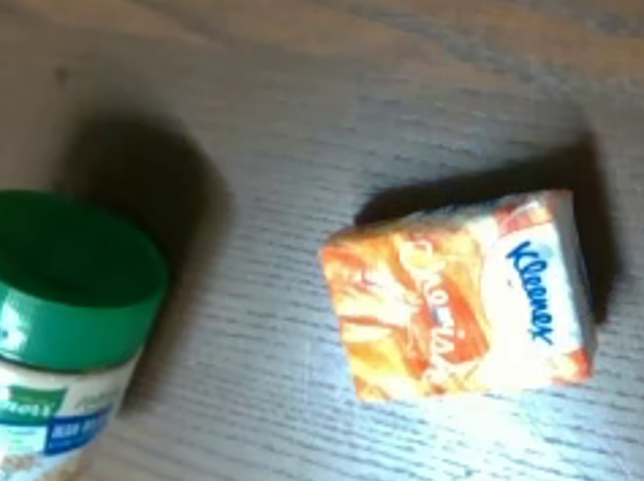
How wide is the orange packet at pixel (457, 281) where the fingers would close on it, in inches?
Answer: 2.0
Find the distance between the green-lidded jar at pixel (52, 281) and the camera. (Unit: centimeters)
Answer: 26.0
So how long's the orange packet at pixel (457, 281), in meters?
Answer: 0.074
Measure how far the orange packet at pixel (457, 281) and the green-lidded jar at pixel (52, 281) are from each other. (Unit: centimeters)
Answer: 12.0
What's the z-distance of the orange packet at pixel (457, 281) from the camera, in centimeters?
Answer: 24.6
